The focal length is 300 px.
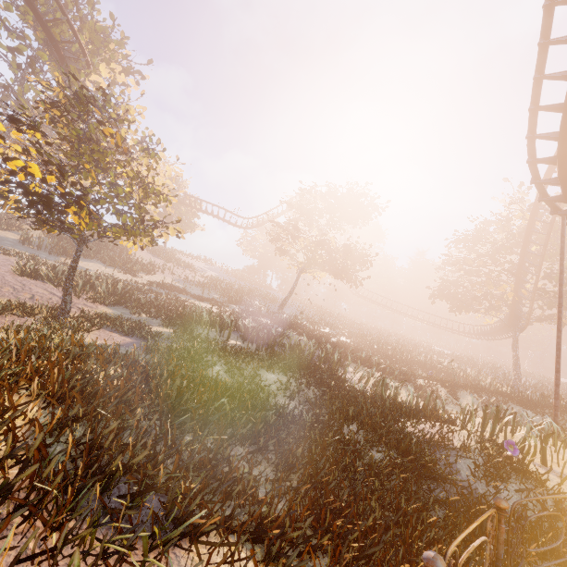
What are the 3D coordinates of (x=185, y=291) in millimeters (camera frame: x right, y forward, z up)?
(-9131, 27747, -788)

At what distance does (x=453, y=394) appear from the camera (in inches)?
731

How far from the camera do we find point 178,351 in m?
8.60

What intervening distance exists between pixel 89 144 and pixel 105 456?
1198 cm

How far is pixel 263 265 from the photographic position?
6414 cm

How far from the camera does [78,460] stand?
270cm

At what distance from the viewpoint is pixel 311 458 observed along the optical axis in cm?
510

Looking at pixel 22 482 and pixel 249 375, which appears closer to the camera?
pixel 22 482

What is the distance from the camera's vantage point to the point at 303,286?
243 ft

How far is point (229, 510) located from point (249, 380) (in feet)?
16.1

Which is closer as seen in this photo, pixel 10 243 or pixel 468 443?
pixel 468 443

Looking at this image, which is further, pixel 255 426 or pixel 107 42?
pixel 107 42

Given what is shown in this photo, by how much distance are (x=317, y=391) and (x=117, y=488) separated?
334 inches

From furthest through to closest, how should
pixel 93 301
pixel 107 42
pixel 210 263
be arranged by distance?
1. pixel 210 263
2. pixel 107 42
3. pixel 93 301

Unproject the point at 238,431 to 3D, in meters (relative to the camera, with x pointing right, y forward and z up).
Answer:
(-0.67, 4.42, -2.21)

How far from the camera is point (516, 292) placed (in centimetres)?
2665

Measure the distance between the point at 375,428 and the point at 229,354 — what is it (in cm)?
511

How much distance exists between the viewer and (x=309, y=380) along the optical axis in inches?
408

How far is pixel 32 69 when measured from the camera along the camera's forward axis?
1750cm

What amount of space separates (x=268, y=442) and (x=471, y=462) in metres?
5.36

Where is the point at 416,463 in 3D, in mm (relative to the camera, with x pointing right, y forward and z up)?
(2916, 6415, -3944)

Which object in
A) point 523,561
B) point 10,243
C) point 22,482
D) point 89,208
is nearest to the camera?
point 22,482

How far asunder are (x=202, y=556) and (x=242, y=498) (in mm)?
596
